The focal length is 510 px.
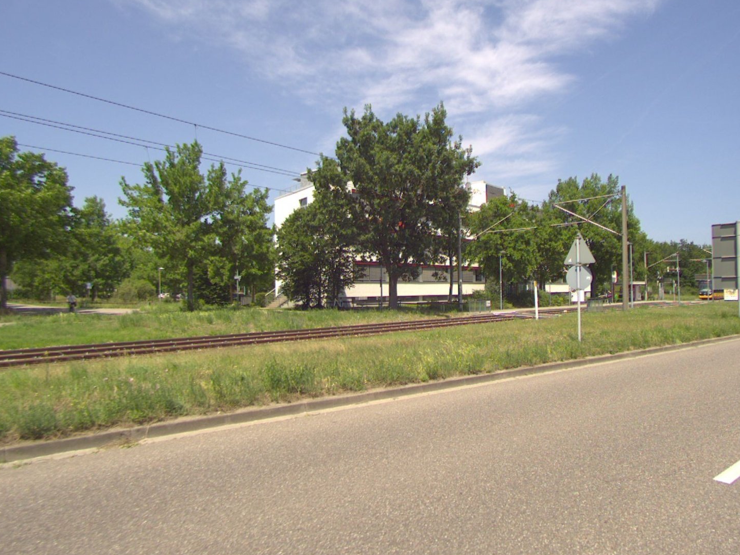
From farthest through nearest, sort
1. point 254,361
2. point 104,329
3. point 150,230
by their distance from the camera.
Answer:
1. point 150,230
2. point 104,329
3. point 254,361

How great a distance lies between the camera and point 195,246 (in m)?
31.3

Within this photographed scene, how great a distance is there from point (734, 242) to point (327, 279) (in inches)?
1037

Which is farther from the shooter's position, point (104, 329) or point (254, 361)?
point (104, 329)

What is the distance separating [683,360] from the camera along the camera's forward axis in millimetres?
11192

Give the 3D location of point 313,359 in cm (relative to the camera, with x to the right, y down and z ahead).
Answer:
(-103, 145, 934)

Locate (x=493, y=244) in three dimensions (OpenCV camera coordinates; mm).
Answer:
(9649, -2486, 40125)

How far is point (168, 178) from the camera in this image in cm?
3055

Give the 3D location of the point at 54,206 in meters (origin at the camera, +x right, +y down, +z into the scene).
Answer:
(-21.28, -4.64, 34.42)

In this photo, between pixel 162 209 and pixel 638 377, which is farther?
pixel 162 209

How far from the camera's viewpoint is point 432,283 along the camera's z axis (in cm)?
5554

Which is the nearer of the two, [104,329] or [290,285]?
[104,329]

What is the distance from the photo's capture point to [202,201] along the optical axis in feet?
107

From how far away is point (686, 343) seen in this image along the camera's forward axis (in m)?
14.1

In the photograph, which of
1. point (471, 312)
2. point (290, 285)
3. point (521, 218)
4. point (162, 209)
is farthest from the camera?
point (521, 218)

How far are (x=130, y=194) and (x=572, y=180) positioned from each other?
54.5m

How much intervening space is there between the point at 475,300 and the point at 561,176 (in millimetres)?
38674

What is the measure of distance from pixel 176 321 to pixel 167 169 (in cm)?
1485

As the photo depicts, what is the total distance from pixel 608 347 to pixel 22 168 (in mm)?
38583

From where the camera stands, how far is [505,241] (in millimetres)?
44943

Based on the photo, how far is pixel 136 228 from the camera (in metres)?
27.6

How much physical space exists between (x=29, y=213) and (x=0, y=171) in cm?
345

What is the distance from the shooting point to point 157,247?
1377 inches
